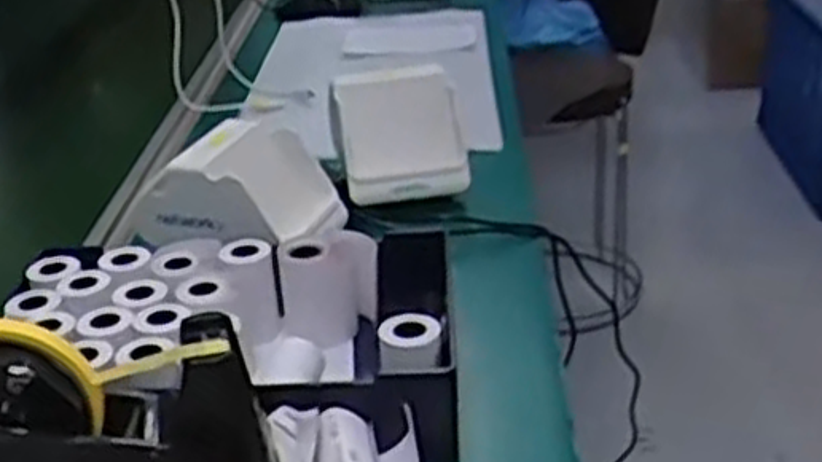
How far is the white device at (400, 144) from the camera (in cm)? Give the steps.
Opposite edges: (391, 68), (413, 200)
Physical span ≈ 10.2 cm
Span in pixels = sqrt((413 - 391)^2 + (200 - 68)^2) = 134 px
Focal length ≈ 1100 px
Depth = focal length * physical span / span in pixels = 1100 * 10.2 / 134 = 83.7 cm
